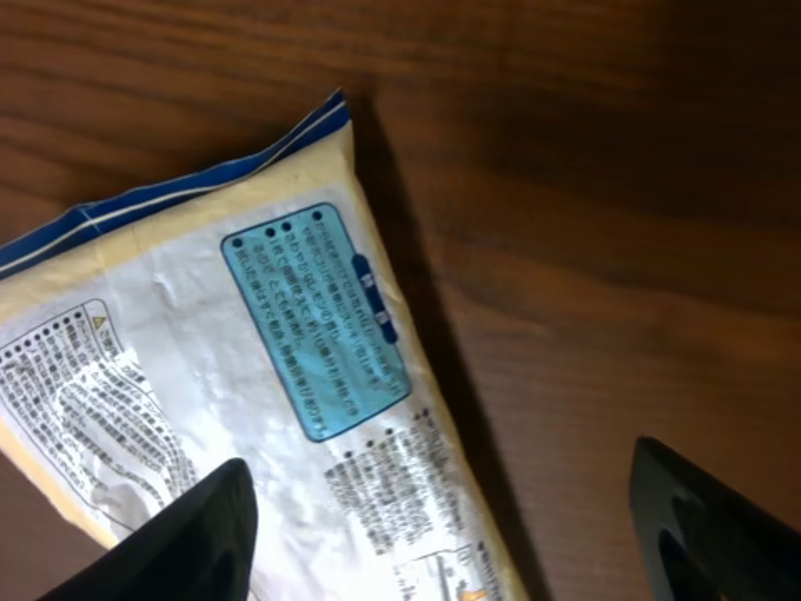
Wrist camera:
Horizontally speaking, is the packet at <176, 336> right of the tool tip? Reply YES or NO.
NO
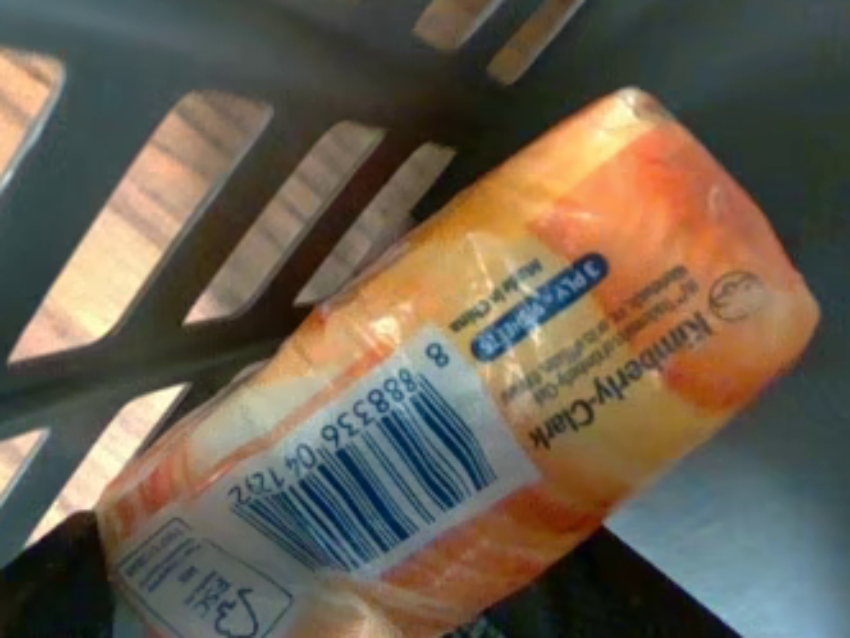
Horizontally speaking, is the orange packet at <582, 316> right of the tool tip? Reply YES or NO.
YES
